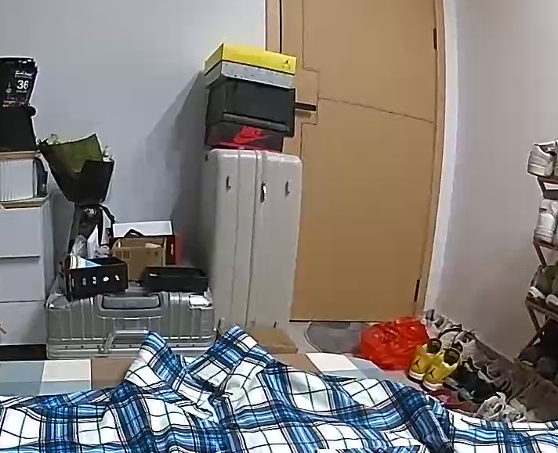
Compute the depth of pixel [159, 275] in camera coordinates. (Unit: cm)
129.5 centimeters
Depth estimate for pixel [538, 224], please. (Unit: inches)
54.5 inches
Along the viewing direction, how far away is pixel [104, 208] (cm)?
158.4 centimeters
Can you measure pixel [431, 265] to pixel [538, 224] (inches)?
34.5 inches
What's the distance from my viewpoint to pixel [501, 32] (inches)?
72.9 inches
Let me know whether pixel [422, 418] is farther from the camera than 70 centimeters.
no
